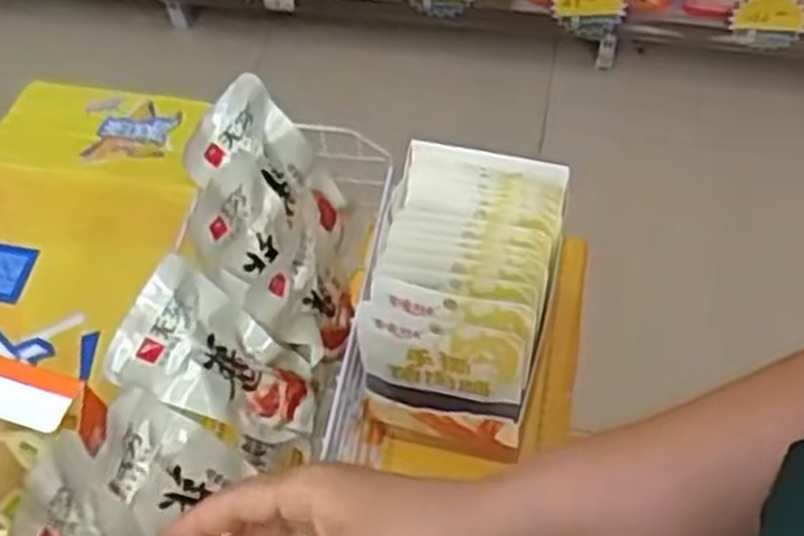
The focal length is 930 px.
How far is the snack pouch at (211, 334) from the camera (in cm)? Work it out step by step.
Endpoints: (114, 335), (315, 412)
True size ≈ 12.1 cm
Size in pixels = √((315 − 114)² + (412 − 335)²) = 215 px
Distance = focal length × true size ÷ size in pixels = 930 × 12.1 ÷ 215 = 52.3 cm
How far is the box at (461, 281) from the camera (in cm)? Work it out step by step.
Endpoints: (487, 151), (425, 440)
True size ≈ 17.2 cm
Size in pixels = √((487 − 425)² + (440 − 151)²) = 296 px
Distance = focal length × true size ÷ size in pixels = 930 × 17.2 ÷ 296 = 54.0 cm
